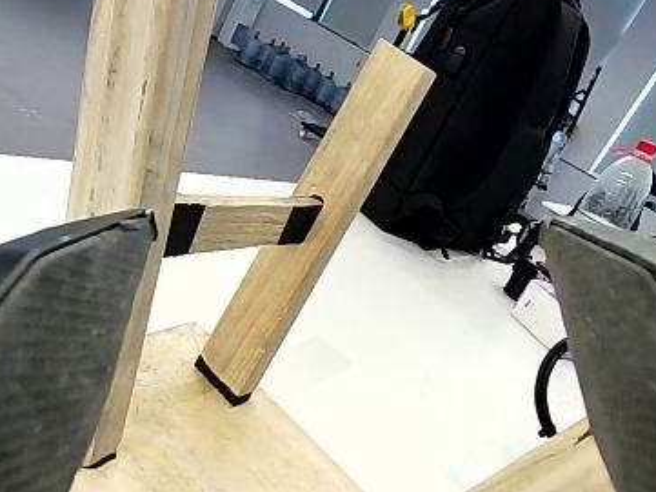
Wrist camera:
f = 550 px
- Relative to the camera, is pixel <333, 463> nearer than pixel <413, 171>?
= Yes.
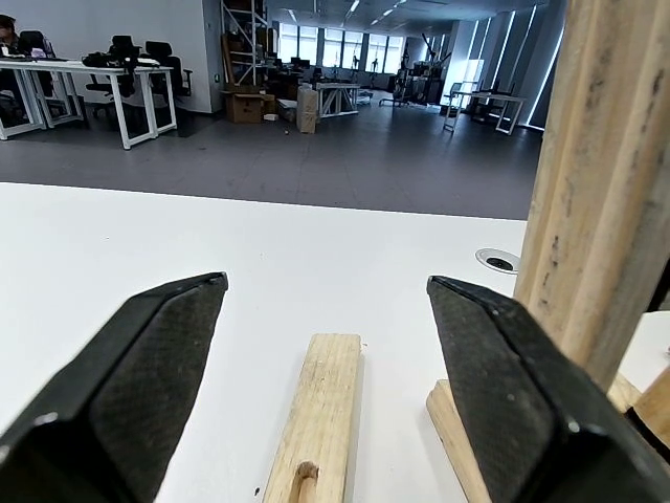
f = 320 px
- Relative to the camera, is pixel <432, 440> nearer than pixel <504, 334>?
= No.
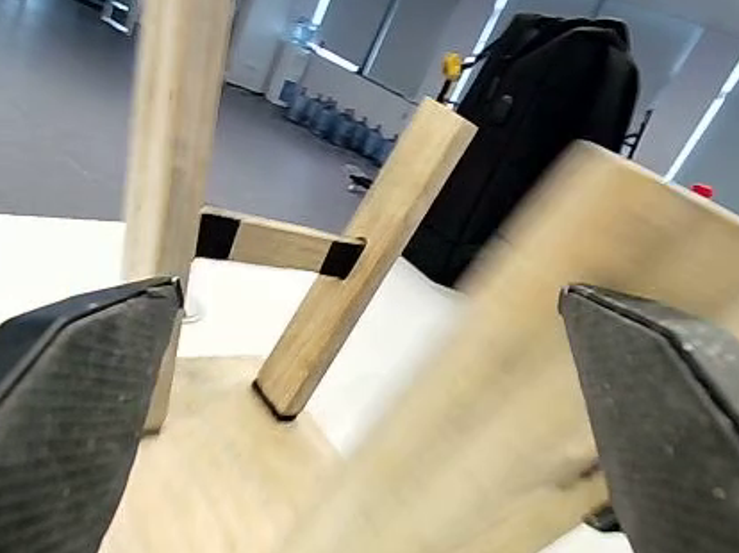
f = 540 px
- Relative to the camera, is pixel <527, 33> nearer than pixel <113, 461>?
= No.
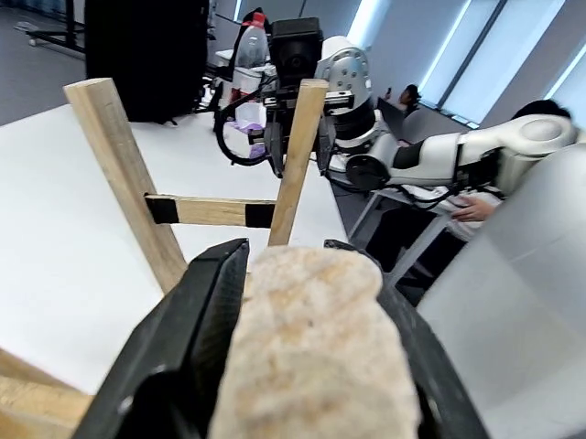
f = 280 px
- Relative to the camera, is pixel <73, 374> nearer than pixel <369, 271>?
= No.
